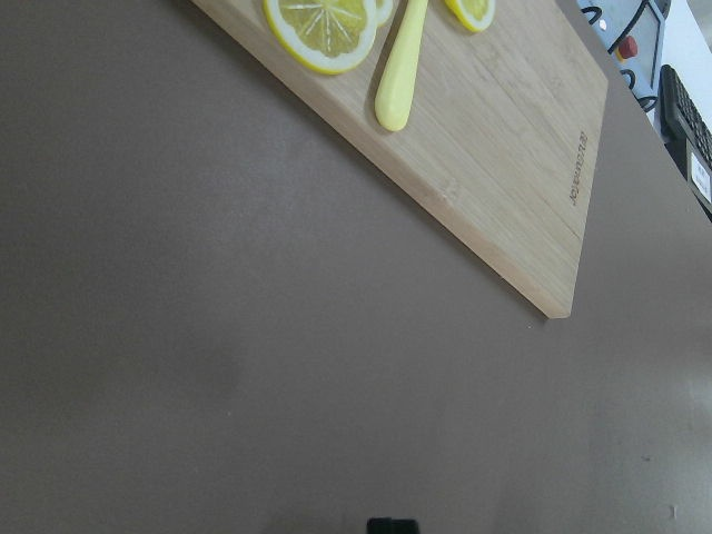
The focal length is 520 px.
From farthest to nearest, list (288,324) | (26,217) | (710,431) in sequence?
1. (710,431)
2. (288,324)
3. (26,217)

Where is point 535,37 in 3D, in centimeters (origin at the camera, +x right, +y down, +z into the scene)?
(13.4, -17.4, 38.7)

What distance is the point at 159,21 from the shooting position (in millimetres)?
214

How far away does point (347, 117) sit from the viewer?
0.257 meters

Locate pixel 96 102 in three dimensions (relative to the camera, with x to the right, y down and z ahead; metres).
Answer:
(-0.098, -0.063, 0.194)

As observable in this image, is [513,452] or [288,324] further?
[513,452]

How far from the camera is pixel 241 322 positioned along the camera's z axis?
0.221 meters

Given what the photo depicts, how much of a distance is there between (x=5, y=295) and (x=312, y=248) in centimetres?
12.5

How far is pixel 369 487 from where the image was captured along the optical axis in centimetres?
25.4

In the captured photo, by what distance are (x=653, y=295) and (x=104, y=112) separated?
0.512m

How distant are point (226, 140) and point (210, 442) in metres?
0.127

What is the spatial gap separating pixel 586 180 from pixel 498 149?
118 mm

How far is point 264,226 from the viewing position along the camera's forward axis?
0.234m

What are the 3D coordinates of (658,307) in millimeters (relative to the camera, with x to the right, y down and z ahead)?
(302, 38, 517)

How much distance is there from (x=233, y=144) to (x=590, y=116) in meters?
0.329

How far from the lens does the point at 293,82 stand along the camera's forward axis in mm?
246

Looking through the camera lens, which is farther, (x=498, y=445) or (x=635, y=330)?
(x=635, y=330)

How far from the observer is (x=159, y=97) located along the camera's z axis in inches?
8.27

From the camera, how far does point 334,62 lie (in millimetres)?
243

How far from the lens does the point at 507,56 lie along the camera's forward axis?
0.357 meters

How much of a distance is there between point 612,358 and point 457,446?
213 mm

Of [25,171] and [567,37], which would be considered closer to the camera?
[25,171]

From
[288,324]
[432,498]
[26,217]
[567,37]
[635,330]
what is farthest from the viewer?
[635,330]
